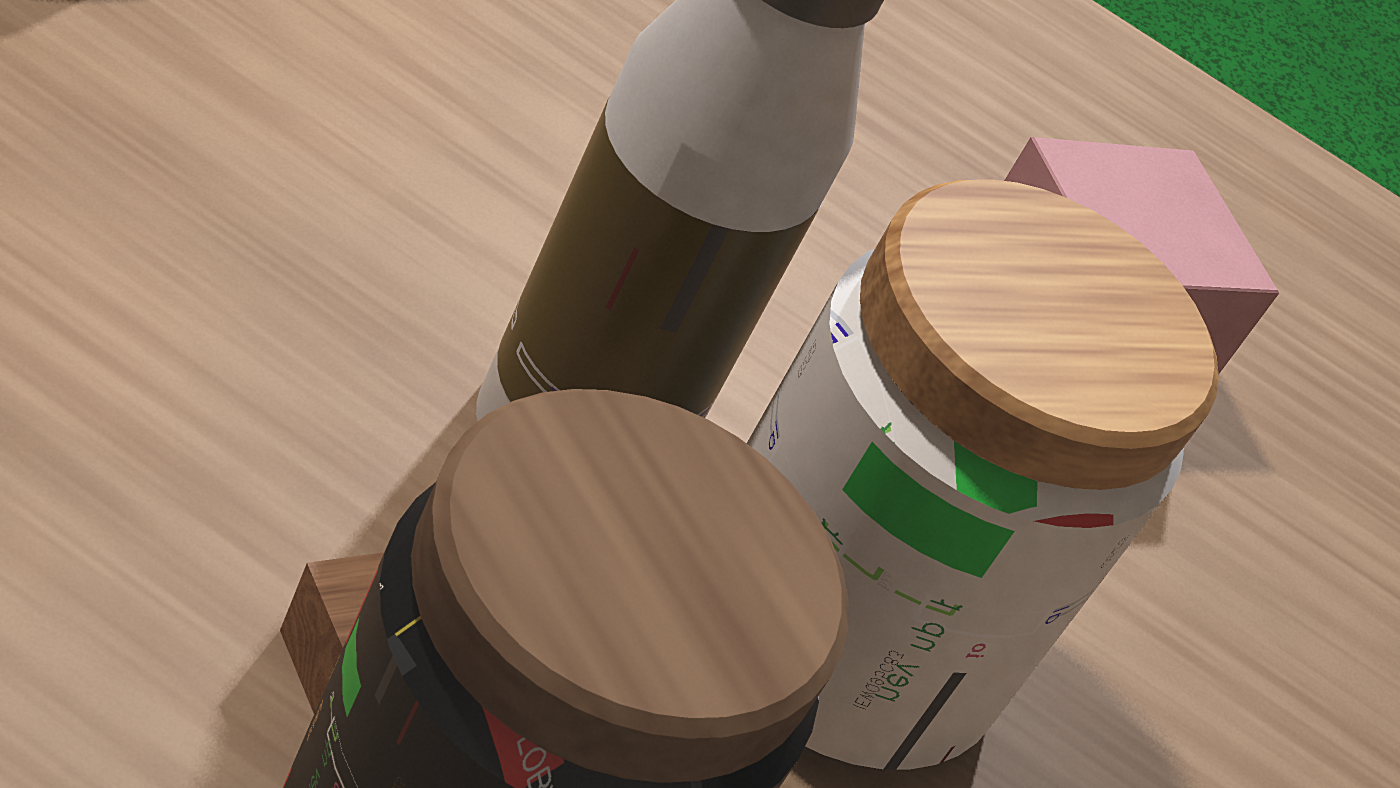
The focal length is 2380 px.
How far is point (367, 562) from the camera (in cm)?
43.2
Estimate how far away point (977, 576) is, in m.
0.42
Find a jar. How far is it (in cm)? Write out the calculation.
Pixel: (587, 613)
Endpoints: (369, 588), (845, 588)
Apparent size = 845 - 369 = 476 px
Real size ~ 7.1 cm
Depth = focal length * real size / apparent size = 2380 * 7.1 / 476 = 35.5 cm
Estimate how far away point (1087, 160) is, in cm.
55.7
